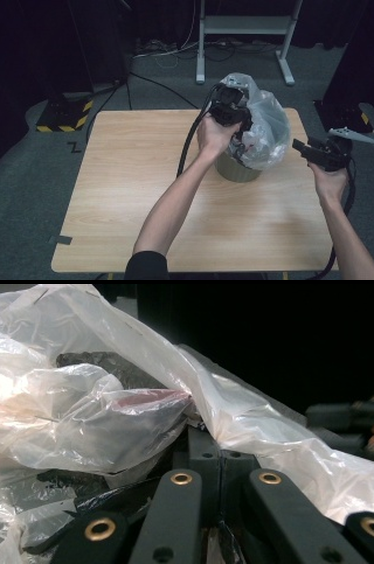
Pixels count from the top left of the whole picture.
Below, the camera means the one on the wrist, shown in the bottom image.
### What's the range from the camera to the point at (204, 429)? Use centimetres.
About 11.2cm.

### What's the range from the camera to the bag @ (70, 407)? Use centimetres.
About 13.7cm.

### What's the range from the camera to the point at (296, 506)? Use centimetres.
About 6.2cm.

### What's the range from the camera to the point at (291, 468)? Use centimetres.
About 9.9cm.

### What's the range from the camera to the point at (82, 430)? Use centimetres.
About 11.9cm.

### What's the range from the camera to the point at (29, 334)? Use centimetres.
About 17.3cm.

